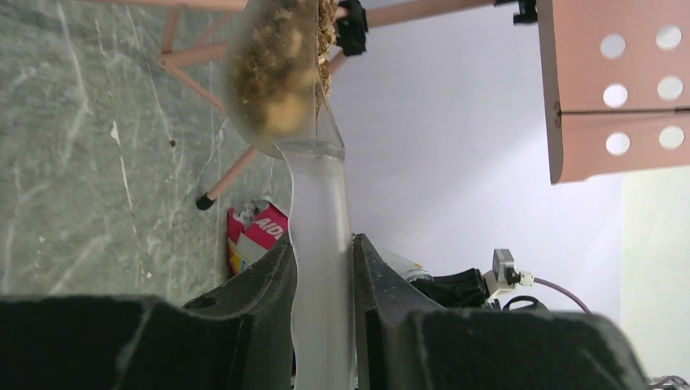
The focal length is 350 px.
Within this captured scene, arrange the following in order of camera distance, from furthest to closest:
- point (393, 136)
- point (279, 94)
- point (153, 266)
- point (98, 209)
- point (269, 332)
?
point (393, 136) > point (153, 266) > point (98, 209) > point (279, 94) > point (269, 332)

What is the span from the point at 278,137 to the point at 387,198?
861 mm

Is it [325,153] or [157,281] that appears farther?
[157,281]

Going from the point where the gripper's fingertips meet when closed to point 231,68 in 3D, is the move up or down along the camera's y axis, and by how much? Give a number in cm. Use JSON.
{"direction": "up", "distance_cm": 6.5}

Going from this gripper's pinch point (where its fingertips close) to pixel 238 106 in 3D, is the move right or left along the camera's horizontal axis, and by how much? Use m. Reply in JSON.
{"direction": "left", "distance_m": 0.033}

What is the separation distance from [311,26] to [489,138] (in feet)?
2.931

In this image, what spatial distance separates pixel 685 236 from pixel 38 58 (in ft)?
4.593

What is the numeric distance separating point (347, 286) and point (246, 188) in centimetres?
58.9

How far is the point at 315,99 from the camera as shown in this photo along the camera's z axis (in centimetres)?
13.2

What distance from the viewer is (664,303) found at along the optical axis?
0.998m

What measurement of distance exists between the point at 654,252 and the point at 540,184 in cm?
40.4

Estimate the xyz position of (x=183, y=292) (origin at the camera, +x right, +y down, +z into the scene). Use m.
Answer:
(-0.209, 0.125, 0.455)

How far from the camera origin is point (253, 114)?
5.12 inches

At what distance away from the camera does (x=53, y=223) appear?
0.298 meters

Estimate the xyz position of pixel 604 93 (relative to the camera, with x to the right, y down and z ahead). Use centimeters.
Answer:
(22.7, -9.1, 30.3)

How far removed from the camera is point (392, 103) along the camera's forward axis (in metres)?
0.950

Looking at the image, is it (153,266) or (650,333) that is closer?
(153,266)

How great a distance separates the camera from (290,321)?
0.109 metres

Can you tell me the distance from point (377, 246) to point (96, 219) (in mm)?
748

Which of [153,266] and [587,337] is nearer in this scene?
[587,337]

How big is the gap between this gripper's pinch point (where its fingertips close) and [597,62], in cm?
30.3

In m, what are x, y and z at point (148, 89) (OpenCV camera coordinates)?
(-0.243, -0.134, 0.434)

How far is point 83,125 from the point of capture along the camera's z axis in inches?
13.29

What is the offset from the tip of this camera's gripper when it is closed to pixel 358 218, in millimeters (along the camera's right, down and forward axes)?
(47, 42, 848)

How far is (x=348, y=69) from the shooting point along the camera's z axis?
958mm

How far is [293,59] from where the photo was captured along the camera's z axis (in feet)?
0.421

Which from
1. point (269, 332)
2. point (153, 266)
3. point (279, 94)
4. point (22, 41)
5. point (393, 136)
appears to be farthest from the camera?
point (393, 136)
